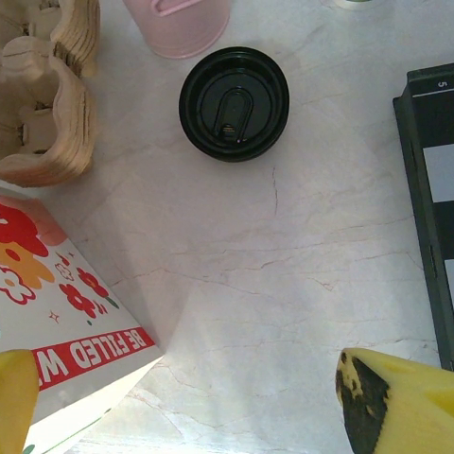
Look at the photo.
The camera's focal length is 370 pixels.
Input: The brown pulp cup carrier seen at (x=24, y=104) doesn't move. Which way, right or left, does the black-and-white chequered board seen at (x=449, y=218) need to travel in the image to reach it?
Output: left
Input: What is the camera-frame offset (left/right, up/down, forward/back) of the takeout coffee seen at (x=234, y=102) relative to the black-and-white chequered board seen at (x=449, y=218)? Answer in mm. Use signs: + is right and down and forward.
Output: [-136, -101, 69]
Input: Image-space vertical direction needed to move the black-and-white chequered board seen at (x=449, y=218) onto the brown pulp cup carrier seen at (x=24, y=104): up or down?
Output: up
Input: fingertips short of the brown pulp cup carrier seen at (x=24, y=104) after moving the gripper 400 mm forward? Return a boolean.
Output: False
